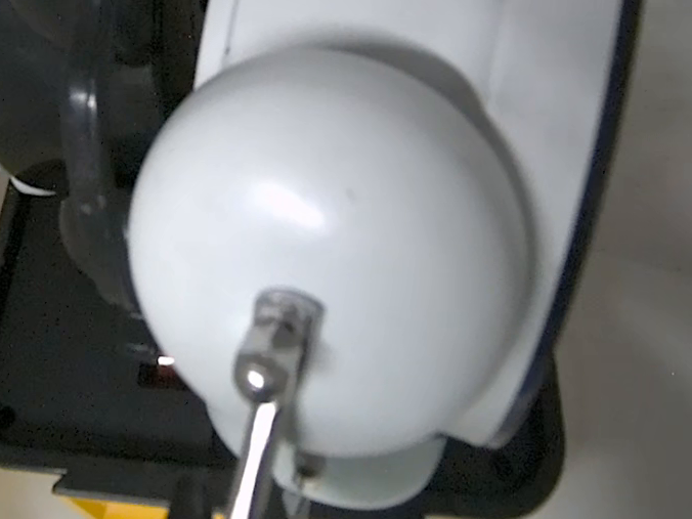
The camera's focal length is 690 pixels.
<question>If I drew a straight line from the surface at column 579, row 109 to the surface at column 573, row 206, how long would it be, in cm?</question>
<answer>approximately 1.1 cm</answer>
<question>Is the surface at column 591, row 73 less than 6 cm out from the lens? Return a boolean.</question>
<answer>false</answer>
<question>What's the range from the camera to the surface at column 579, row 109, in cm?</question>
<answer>approximately 9.2 cm</answer>
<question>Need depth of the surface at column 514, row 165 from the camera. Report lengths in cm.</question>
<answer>approximately 9.4 cm</answer>
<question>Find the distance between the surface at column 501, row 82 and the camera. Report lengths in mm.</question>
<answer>approximately 92 mm</answer>
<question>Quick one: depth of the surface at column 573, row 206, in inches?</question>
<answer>approximately 3.7 in</answer>
